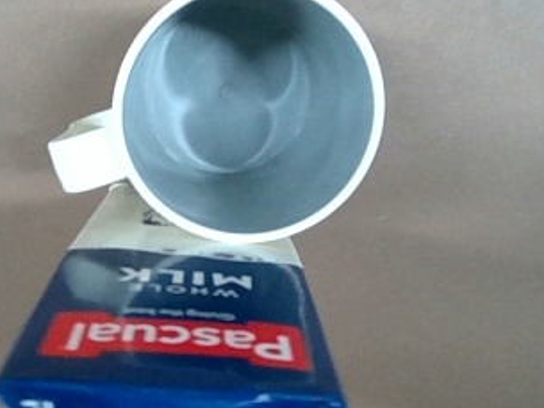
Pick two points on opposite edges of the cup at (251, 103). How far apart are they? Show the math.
Real size ~ 8.2 cm
Edges: (162, 215), (334, 1)
Size in the image = sqrt((334 - 162)**2 + (215 - 1)**2) = 275 px
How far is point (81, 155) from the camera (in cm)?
22.7
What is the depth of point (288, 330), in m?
0.15
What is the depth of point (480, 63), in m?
0.30
